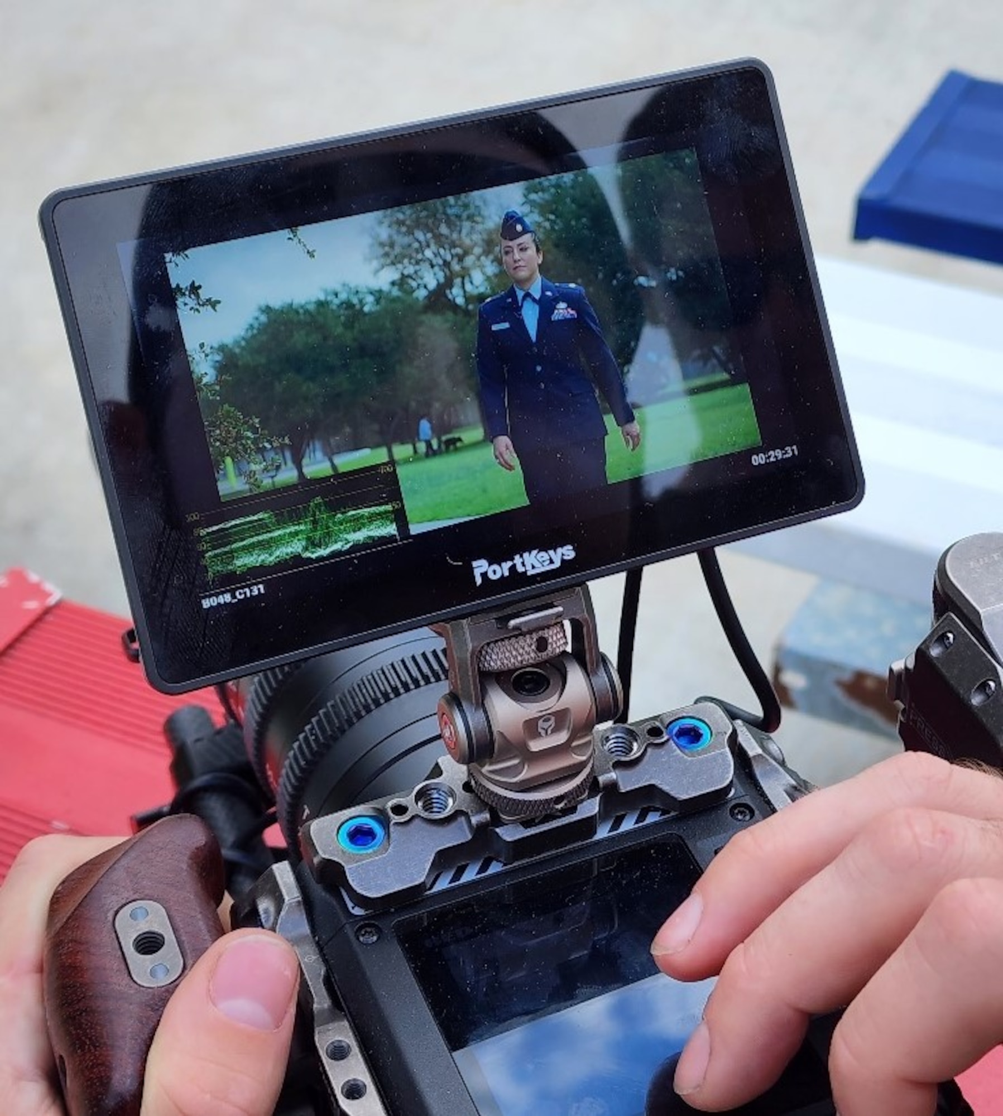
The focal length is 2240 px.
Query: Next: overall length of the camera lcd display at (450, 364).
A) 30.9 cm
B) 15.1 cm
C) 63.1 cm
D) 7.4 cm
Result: B)
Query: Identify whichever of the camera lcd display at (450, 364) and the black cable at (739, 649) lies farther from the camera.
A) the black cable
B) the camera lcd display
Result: A)
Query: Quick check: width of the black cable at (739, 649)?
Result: 0.4 cm.
